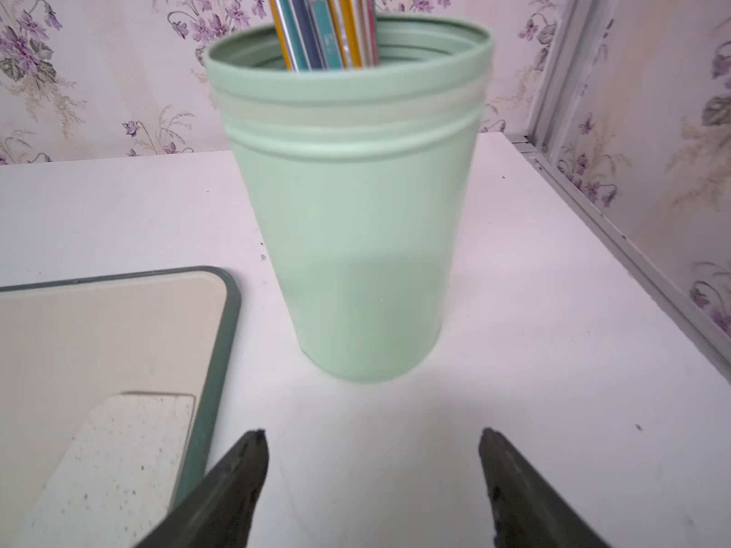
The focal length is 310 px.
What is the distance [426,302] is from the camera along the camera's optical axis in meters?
0.16

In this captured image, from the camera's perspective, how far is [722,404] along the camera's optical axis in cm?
17.6

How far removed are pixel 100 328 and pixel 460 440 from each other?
0.811ft

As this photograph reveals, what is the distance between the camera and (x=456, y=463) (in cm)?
15.8

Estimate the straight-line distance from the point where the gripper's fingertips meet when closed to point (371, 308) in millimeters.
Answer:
58

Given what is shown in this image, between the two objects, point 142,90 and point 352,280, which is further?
point 142,90

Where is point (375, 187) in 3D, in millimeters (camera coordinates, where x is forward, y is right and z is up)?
(103, 3, 27)

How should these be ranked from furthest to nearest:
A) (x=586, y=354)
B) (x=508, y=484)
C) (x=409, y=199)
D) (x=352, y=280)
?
(x=586, y=354)
(x=352, y=280)
(x=409, y=199)
(x=508, y=484)

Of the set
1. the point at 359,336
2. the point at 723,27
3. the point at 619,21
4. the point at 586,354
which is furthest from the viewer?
the point at 619,21

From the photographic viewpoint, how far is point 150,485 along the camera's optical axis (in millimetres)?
152

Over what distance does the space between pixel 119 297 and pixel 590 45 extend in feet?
1.86

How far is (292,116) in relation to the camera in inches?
3.49

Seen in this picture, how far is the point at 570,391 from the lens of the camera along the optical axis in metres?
0.18

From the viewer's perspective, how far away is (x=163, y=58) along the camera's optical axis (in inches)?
14.86

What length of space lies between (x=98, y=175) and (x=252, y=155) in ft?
1.35

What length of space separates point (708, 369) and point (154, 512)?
0.32m

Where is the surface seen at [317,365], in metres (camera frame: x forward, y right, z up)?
(0.196, -0.030, -0.054)

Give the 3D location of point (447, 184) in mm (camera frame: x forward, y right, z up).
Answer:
(116, 31, 31)

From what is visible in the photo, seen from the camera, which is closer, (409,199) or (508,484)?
(508,484)

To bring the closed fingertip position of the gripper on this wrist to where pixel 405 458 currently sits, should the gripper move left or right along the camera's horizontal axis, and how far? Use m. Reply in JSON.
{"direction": "right", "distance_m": 0.021}

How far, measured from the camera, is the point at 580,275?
246 millimetres

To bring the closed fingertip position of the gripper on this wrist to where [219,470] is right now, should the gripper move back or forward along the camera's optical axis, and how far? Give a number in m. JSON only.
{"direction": "back", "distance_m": 0.019}

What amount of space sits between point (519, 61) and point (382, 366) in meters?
0.43

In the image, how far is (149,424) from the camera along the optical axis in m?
0.17

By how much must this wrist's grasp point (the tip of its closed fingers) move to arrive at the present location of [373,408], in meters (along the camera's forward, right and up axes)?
(0.082, 0.005, -0.022)

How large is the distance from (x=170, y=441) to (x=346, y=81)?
0.18 m

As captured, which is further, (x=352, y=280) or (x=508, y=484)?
(x=352, y=280)
